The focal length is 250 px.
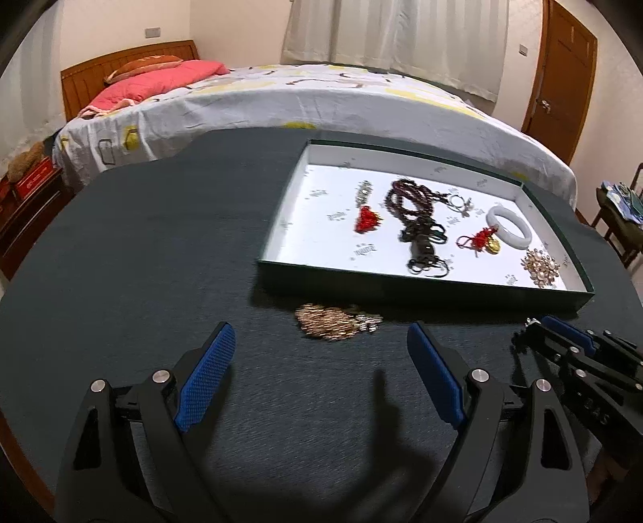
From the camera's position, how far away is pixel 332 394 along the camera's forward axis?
124 millimetres

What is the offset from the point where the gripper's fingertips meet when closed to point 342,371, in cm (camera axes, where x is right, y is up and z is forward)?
(1.2, -3.0, 0.3)

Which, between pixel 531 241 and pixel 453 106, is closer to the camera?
pixel 531 241

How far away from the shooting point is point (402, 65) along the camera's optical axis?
4.245ft

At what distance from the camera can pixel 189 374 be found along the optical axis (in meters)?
0.07

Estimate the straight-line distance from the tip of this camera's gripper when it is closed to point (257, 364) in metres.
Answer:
0.05

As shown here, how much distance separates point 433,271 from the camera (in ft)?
0.62

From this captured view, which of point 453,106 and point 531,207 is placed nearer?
point 531,207

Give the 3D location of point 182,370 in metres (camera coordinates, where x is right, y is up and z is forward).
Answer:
(-0.050, -0.040, 0.073)

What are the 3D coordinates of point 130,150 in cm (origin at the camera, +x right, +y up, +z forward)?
(-60.2, 34.4, 55.0)

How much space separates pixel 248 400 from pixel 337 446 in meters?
0.06

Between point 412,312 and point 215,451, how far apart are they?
6.00 inches

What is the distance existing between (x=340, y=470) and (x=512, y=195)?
396 millimetres

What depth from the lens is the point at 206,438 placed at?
99 mm

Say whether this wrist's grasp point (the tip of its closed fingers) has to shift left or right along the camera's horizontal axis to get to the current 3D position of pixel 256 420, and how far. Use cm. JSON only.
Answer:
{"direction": "left", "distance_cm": 3.5}

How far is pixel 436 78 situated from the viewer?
1.28 m

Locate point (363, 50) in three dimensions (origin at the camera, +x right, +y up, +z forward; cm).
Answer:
(28.8, 146.3, 125.3)

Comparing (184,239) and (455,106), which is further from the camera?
(455,106)

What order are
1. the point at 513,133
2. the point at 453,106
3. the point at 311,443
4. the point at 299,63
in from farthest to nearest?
the point at 299,63 → the point at 453,106 → the point at 513,133 → the point at 311,443

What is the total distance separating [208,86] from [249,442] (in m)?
0.98

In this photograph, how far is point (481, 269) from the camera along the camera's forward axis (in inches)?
7.57

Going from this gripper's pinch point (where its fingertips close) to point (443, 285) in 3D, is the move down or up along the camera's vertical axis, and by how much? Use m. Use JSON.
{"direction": "up", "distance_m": 0.019}

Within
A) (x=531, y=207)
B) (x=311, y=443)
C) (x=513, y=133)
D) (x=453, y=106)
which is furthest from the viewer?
(x=453, y=106)

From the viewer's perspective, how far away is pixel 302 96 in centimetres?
46.9

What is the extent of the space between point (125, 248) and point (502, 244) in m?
0.40

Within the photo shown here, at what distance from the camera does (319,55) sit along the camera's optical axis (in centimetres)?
134.3

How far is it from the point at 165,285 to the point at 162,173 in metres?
0.22
